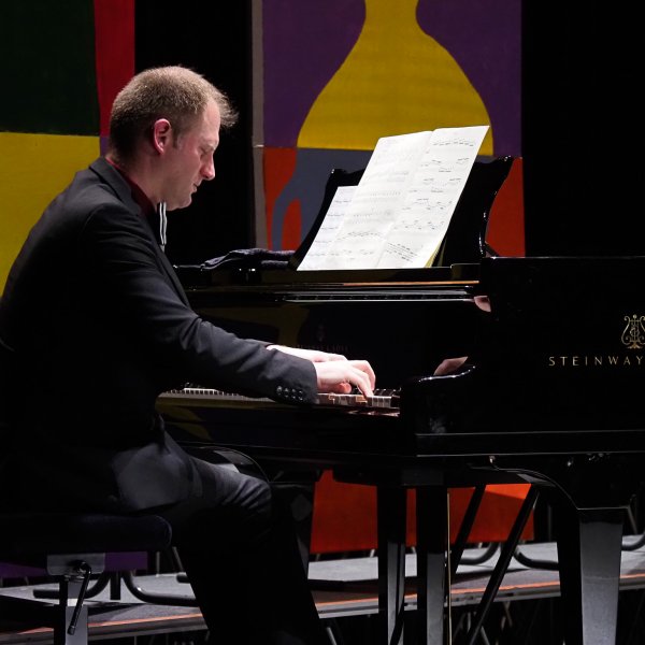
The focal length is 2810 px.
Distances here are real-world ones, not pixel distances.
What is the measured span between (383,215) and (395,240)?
155mm

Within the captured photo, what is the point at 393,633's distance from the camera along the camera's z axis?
6.72 meters

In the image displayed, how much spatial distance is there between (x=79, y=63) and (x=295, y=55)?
0.94 m

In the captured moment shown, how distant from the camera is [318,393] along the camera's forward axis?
569cm

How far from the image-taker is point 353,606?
26.3 feet

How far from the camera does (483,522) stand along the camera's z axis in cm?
997

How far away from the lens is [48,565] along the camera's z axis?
5391 millimetres

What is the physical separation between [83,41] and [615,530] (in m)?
3.59

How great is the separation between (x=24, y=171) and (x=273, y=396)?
337 cm

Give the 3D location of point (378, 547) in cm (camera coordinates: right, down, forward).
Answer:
(14, 56, 695)

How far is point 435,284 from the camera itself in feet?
19.8

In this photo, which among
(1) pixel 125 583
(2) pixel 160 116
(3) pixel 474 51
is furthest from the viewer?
(3) pixel 474 51

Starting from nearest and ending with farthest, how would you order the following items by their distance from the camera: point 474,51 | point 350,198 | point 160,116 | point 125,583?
point 160,116, point 350,198, point 125,583, point 474,51

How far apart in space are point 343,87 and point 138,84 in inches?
161

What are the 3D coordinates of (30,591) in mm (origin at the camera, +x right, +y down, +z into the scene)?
(-868, 801, 8359)

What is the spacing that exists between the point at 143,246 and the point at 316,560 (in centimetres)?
446

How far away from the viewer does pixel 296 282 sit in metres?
6.56

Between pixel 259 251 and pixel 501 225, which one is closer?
pixel 259 251

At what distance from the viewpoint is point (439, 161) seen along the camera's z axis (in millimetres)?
6496

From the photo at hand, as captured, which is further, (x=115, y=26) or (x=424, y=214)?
(x=115, y=26)

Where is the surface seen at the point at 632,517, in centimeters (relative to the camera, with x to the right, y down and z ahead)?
(116, 73, 1054)

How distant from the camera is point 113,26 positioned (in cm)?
881
